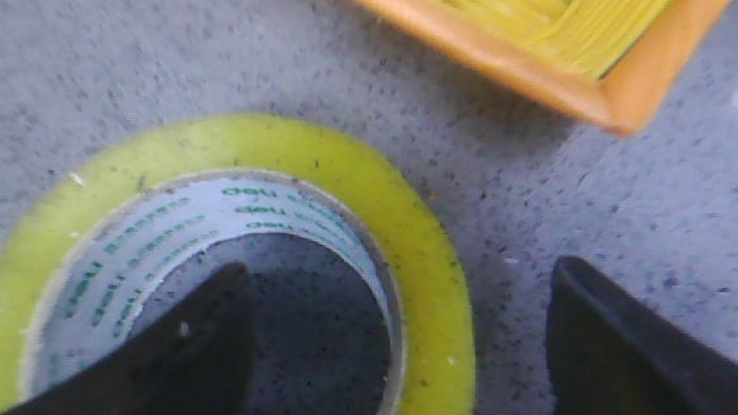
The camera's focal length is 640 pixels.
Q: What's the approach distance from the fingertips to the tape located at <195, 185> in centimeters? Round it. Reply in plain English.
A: The remaining forward travel before the fingers are even with the tape located at <195, 185> is 4 cm.
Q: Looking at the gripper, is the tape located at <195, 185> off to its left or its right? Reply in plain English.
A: To bring the tool in line with the tape located at <195, 185>, nudge it left.
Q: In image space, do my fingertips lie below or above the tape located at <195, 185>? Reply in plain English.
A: The fingertips appear below the tape located at <195, 185> in the shot.
